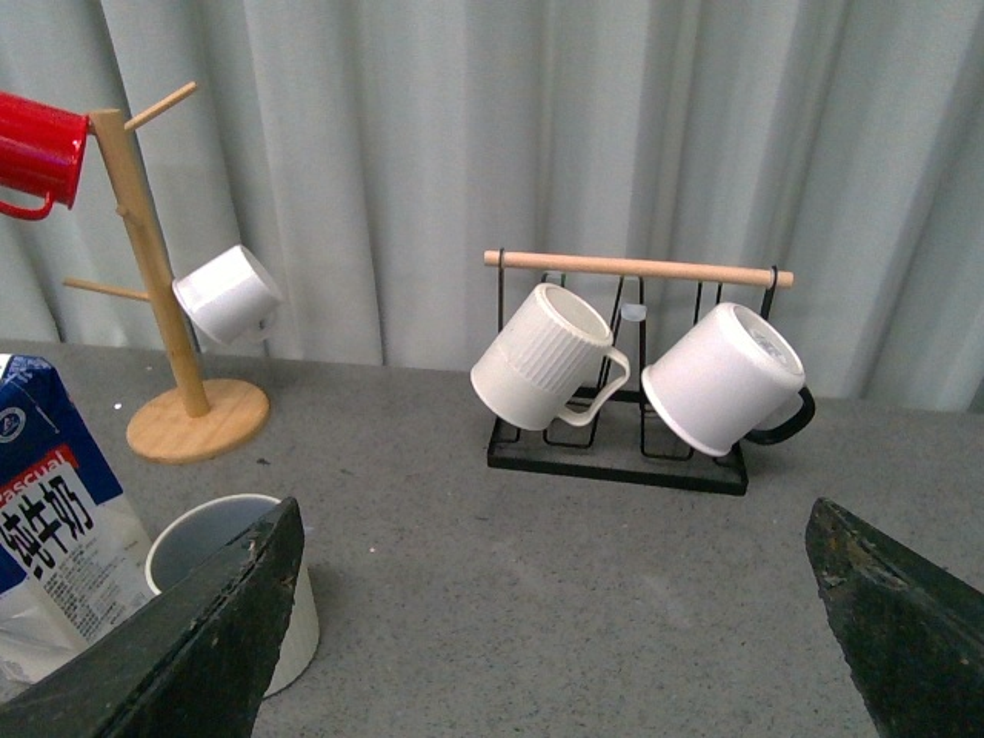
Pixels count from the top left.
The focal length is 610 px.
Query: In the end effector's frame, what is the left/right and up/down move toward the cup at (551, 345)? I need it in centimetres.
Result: right by 3.5cm / down by 14.2cm
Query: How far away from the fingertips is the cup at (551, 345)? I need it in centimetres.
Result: 36.9cm
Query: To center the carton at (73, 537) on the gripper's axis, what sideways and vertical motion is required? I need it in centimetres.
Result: left by 22.2cm / down by 15.6cm
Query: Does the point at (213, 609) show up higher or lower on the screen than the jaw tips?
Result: lower
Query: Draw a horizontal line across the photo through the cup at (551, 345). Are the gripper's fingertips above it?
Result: no
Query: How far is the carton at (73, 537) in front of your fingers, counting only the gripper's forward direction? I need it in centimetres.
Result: 14.9cm
